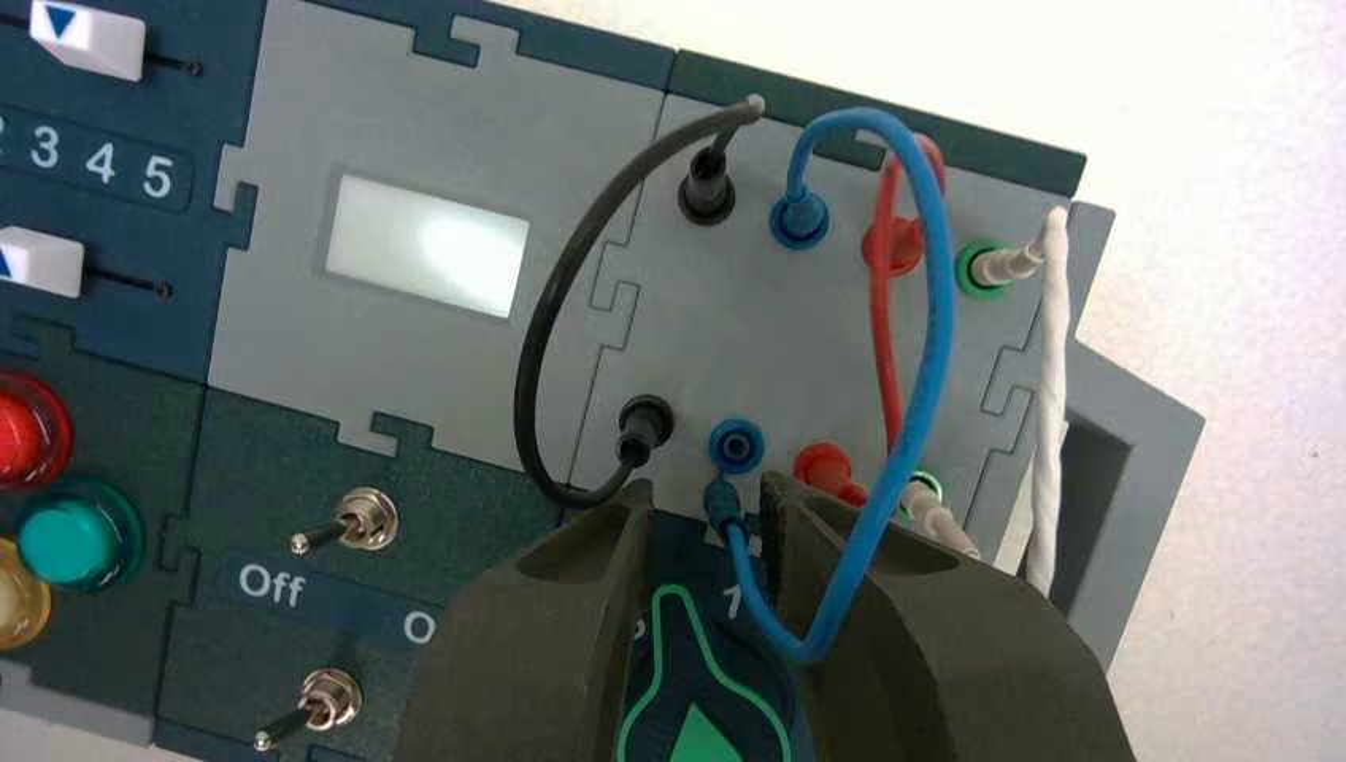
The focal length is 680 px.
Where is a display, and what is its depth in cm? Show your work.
Pixel: (426, 242)
Endpoints: (331, 221), (520, 271)
Size in the image = √((520 − 331)² + (271 − 221)²) = 196 px
Real size ≈ 4.9 cm
Depth = focal length × real size ÷ size in the image = 680 × 4.9 ÷ 196 = 17.0 cm
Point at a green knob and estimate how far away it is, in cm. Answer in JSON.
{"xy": [691, 699], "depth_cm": 15.6}
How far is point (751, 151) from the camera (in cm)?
15.8
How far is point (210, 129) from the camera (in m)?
0.17
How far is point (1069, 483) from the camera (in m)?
0.18
